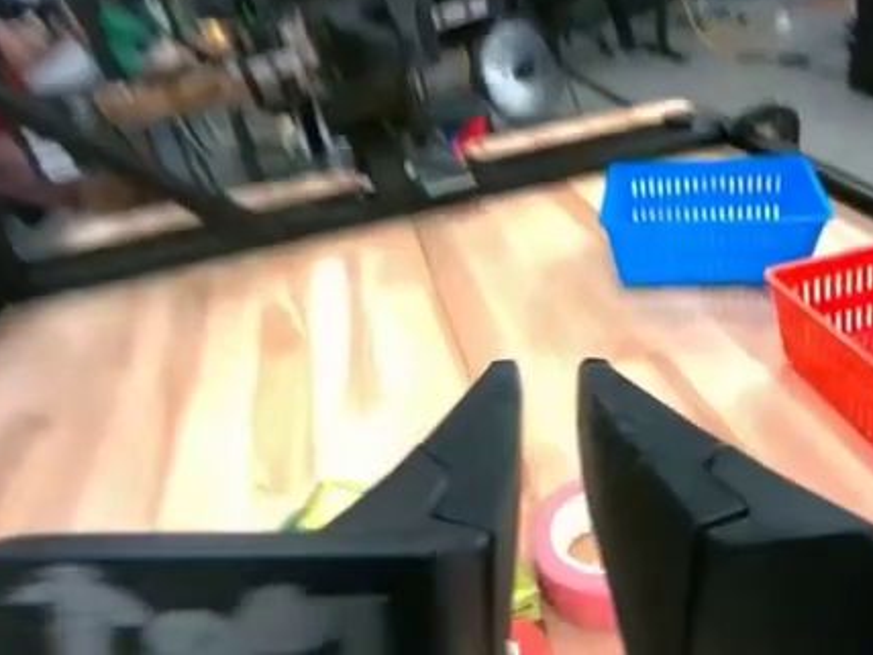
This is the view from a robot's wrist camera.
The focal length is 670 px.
The gap from the gripper tips to the pink roll near 561,553 is around 19 cm.
